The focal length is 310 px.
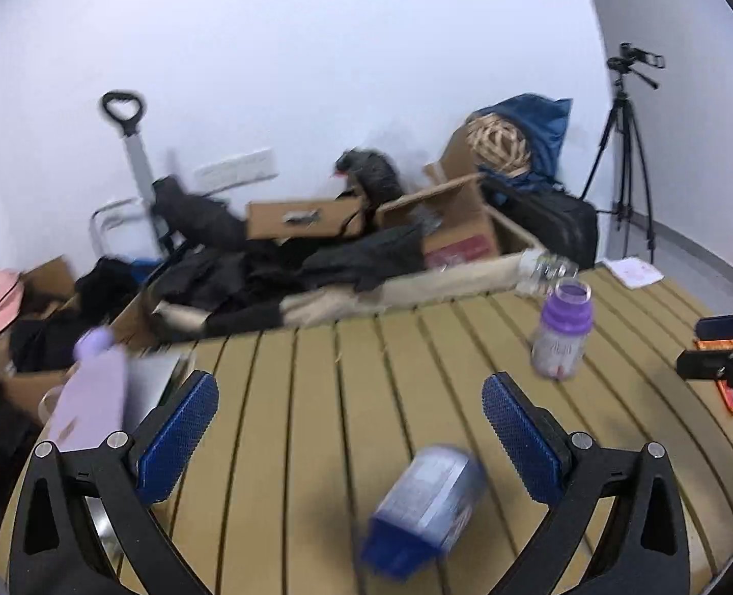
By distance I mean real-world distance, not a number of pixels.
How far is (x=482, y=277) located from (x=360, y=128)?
59.4 cm

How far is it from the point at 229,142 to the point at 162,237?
350mm

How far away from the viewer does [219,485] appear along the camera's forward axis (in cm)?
24.2

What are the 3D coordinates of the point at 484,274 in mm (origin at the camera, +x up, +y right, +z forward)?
(36, 194, 488)

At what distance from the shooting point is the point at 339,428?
0.985ft

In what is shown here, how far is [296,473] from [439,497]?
149 millimetres

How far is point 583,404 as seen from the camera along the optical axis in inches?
10.33

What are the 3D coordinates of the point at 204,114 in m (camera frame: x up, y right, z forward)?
(0.537, -0.470, 0.717)

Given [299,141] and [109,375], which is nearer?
[109,375]

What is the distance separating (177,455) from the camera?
0.244 ft

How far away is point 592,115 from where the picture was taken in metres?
0.836

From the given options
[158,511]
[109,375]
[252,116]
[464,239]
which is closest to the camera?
[158,511]

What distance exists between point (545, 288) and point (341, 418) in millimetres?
332

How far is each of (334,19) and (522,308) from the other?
892mm

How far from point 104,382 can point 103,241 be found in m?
0.864

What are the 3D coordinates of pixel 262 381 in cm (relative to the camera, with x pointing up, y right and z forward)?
(-10.7, -12.9, 37.1)

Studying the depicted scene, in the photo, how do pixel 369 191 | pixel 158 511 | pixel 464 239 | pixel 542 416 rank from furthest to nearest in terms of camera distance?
pixel 369 191 > pixel 464 239 > pixel 158 511 > pixel 542 416

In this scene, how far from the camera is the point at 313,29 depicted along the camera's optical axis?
0.639 metres

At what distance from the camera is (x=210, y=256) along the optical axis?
57.0cm

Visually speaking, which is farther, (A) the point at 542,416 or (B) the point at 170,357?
(B) the point at 170,357

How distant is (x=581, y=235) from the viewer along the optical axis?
449mm

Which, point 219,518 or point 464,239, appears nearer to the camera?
point 219,518

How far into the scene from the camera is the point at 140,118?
53.8 centimetres
